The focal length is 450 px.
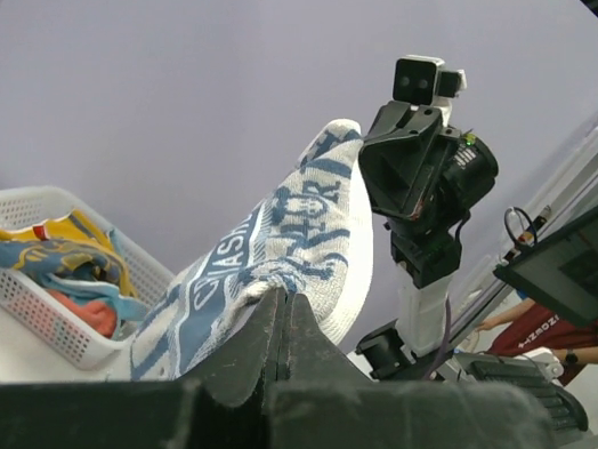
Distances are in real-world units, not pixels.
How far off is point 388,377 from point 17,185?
2.685 ft

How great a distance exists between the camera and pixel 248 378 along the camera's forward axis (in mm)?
76

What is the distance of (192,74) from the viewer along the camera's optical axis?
2.665 feet

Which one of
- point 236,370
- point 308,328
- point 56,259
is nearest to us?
point 236,370

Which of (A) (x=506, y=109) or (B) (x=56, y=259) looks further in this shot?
(A) (x=506, y=109)

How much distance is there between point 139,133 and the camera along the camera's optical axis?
85.3 centimetres

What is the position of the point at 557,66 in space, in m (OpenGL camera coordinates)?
(0.425, 0.259, -0.738)

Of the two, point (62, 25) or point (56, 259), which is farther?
point (62, 25)

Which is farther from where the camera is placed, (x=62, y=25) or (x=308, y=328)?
(x=62, y=25)

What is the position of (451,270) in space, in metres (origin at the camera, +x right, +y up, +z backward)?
(0.175, -0.053, -0.507)

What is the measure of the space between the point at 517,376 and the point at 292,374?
0.77m

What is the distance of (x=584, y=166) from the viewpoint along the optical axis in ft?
2.38

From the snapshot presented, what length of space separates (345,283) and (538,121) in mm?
730

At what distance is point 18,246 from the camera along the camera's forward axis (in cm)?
64.5

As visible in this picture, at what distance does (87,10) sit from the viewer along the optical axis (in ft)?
2.65

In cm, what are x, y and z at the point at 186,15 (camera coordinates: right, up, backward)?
(-19.4, 35.9, -78.9)

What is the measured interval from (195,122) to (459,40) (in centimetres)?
47.7

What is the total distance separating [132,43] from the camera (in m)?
0.81

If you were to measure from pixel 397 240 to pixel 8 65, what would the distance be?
2.650ft

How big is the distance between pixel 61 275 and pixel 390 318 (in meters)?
0.61

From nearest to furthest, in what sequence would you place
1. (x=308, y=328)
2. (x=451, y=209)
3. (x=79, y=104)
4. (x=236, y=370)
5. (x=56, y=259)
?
(x=236, y=370) < (x=308, y=328) < (x=451, y=209) < (x=56, y=259) < (x=79, y=104)

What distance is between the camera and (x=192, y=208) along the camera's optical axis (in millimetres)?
876

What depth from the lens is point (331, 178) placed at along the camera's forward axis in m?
0.22
